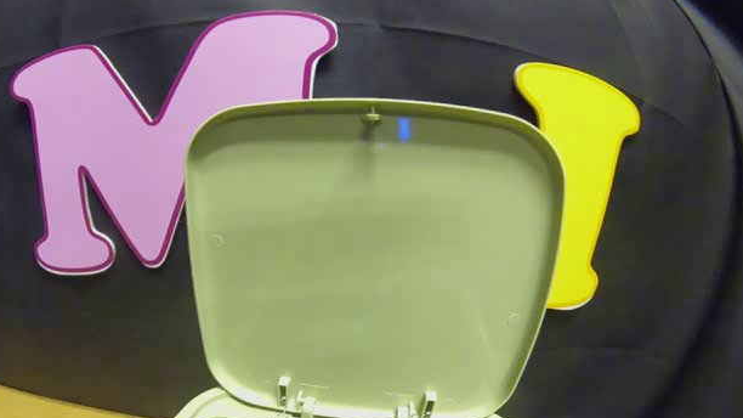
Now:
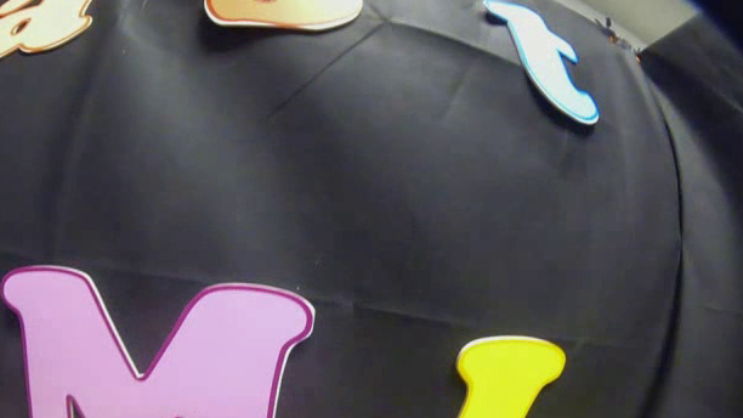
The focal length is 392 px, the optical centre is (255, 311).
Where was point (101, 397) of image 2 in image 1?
[113, 158]
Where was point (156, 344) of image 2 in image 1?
[166, 84]
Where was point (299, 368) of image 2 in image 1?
[330, 84]
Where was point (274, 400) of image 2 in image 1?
hidden
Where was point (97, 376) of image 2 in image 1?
[109, 136]
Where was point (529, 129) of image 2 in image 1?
out of view
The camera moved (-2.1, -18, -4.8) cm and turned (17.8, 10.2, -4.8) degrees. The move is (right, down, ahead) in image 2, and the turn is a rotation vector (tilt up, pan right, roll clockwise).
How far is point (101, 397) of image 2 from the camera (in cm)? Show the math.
Same point in image 1: (113, 158)
Lens distortion: too large to triangulate
Depth by eye ~ 40.2 cm
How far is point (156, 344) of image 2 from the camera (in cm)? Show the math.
Same point in image 1: (166, 84)
Lens distortion: too large to triangulate
Depth by eye ~ 38.6 cm
